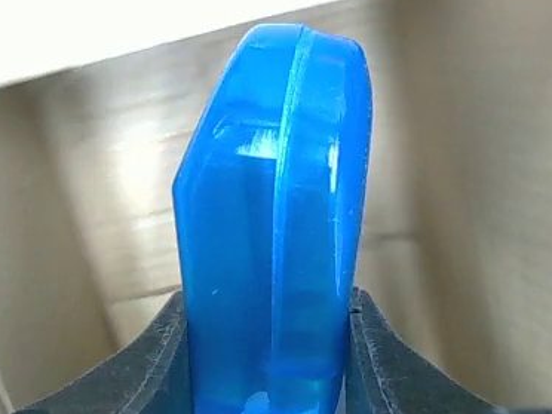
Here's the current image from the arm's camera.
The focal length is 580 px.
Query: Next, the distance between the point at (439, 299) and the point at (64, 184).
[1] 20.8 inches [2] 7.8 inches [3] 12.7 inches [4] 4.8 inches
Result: [2] 7.8 inches
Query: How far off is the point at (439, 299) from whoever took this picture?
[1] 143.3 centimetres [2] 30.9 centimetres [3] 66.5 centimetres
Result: [2] 30.9 centimetres
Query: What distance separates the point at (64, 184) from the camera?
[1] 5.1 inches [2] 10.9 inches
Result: [2] 10.9 inches
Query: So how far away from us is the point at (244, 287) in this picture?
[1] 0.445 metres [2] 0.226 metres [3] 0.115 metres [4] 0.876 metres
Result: [3] 0.115 metres
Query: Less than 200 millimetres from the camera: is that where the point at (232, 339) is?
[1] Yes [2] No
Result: [1] Yes
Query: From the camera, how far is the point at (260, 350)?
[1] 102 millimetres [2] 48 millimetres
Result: [1] 102 millimetres
